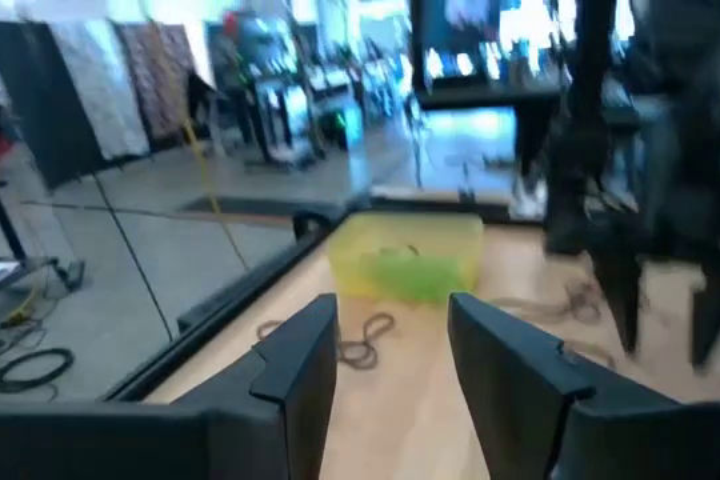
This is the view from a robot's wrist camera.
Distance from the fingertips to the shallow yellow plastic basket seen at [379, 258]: 40.6 cm.
